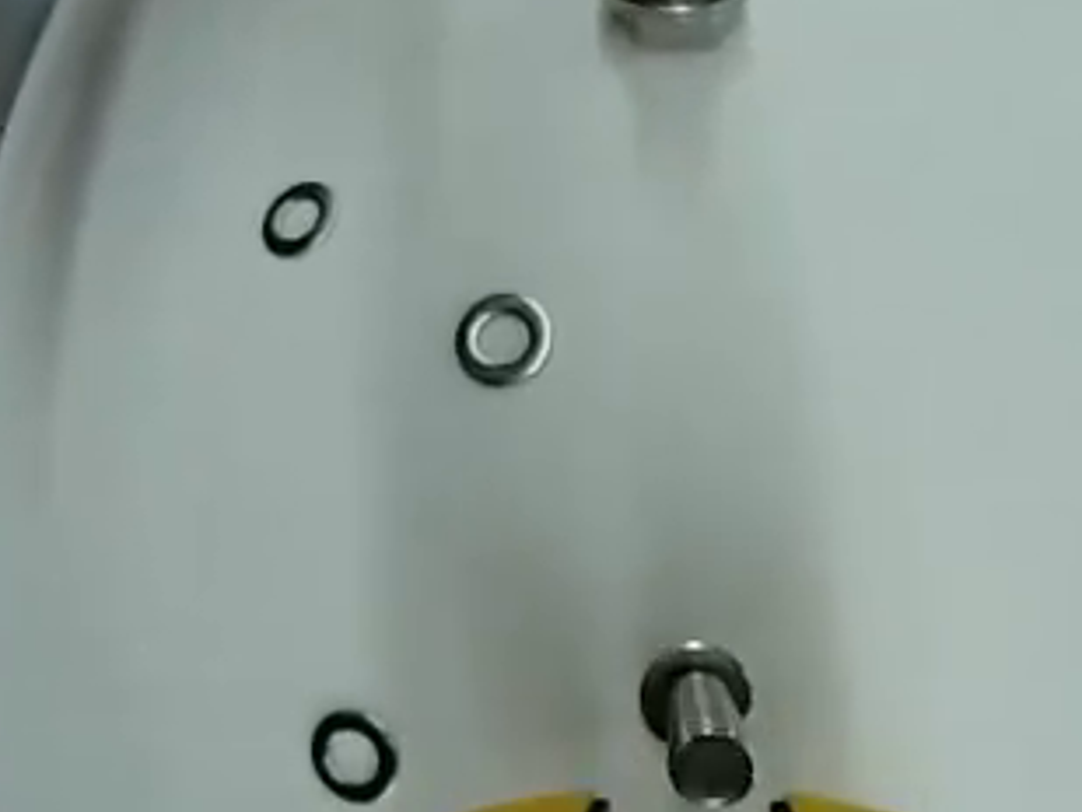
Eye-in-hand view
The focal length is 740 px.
Could you tell me whether the small washer at (495, 372) would fit into a gap 8 millimeters wide? No
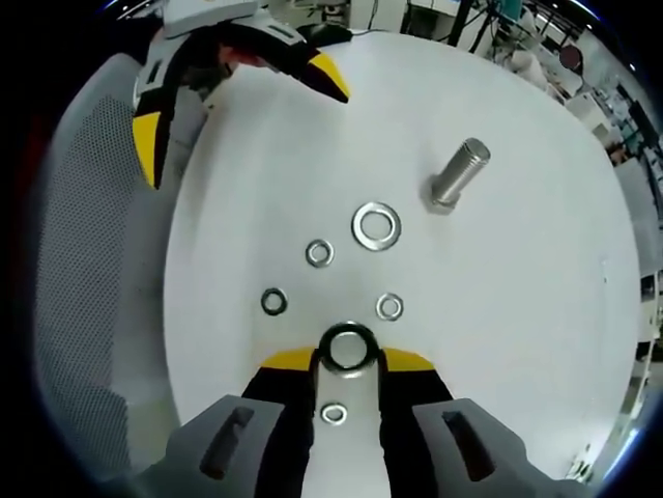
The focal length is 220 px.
Could you tell me whether the washer at (371, 208) would fit into a gap 17 millimeters wide? No
